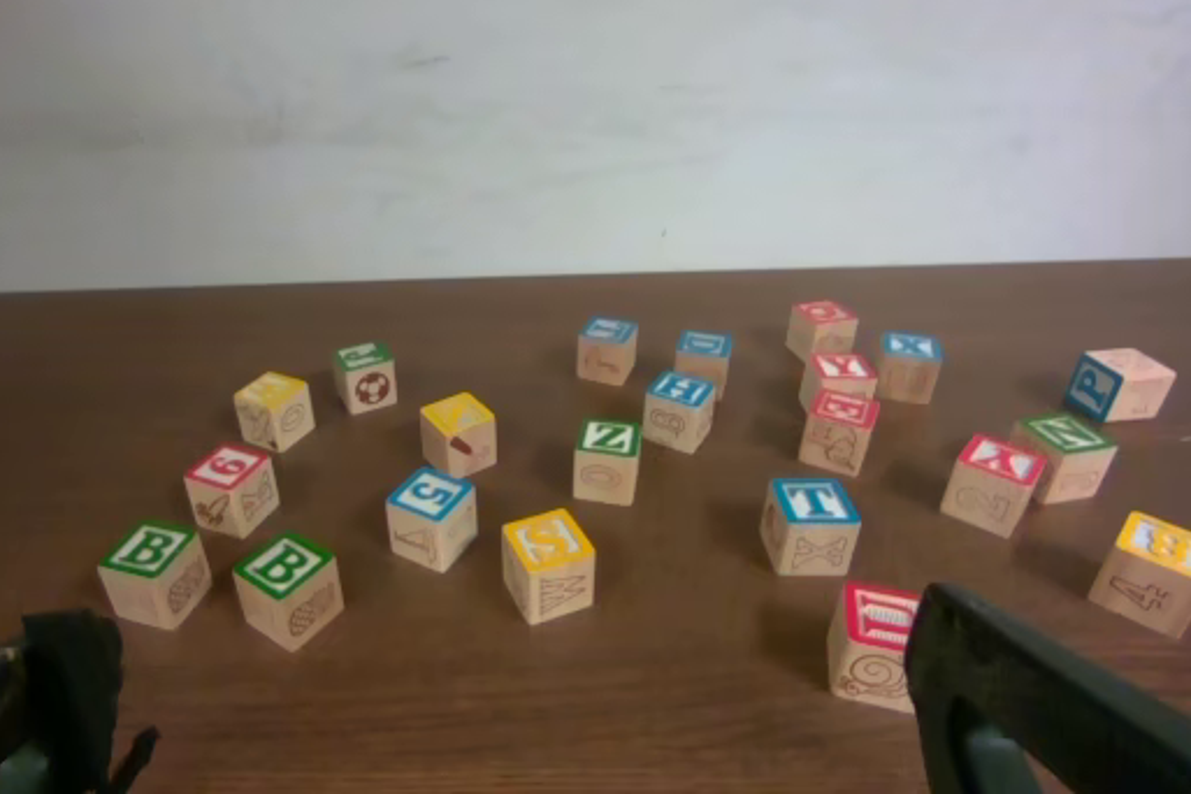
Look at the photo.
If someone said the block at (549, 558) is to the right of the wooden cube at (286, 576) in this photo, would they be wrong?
no

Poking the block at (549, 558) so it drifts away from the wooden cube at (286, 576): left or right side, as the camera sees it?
left

